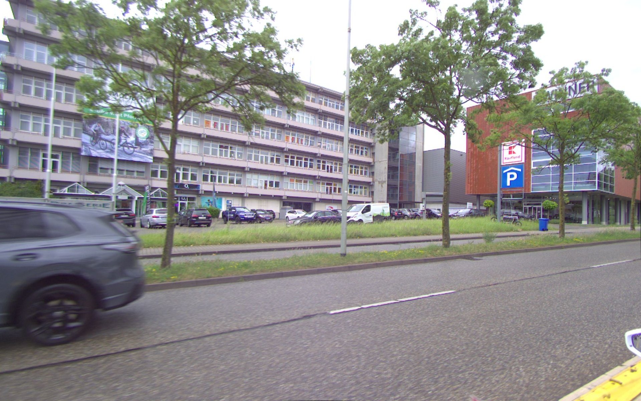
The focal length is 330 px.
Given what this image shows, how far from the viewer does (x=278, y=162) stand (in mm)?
61466

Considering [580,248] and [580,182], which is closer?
[580,248]

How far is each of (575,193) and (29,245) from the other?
211 feet

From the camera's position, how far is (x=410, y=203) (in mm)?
76333

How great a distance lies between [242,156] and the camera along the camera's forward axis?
187ft

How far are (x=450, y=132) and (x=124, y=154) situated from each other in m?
44.6

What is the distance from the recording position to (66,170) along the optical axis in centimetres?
4261

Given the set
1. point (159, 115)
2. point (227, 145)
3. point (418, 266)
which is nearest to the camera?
point (159, 115)

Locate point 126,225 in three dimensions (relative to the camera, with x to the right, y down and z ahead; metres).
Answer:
(-2.64, 0.29, 4.40)

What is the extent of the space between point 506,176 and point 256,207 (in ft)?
133

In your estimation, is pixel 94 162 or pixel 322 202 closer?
pixel 94 162

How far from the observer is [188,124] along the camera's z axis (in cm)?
5060

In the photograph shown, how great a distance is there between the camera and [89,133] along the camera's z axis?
42.9 meters

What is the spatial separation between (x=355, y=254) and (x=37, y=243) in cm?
792

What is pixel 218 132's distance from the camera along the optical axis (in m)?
53.5

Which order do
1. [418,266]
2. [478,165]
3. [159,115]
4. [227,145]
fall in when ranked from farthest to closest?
[227,145]
[478,165]
[418,266]
[159,115]

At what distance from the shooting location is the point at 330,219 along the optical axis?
69.4 feet

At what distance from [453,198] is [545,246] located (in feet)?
198

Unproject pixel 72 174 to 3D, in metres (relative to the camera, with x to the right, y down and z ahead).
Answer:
(-32.04, -3.46, 42.03)

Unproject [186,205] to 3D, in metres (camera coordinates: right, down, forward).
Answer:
(-18.06, 0.26, 43.39)

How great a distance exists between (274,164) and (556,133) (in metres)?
46.5

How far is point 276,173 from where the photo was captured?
61.1 metres

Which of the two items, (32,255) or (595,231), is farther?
(595,231)
